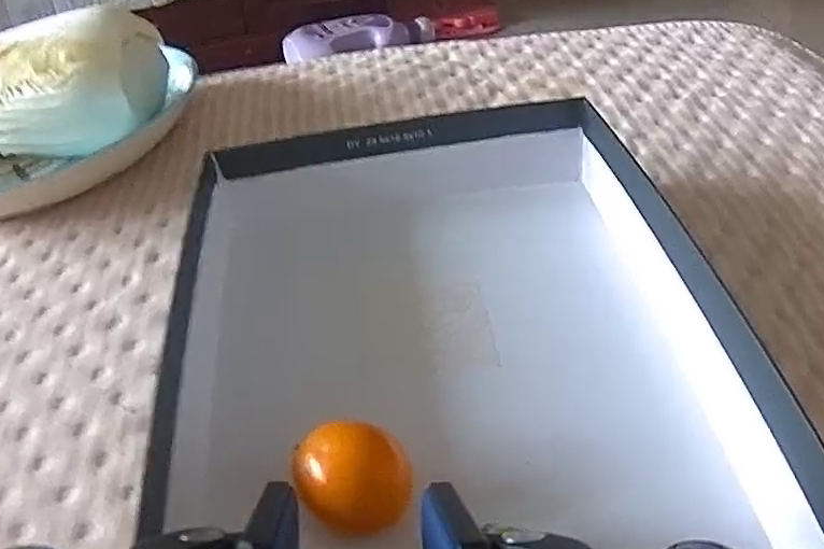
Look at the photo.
With the gripper at the image centre, which of its sides is more likely to bump the grey box at (722, 303), left or right?

right

Would swinging the camera right bring the grey box at (722, 303) closer to the middle of the image?

yes

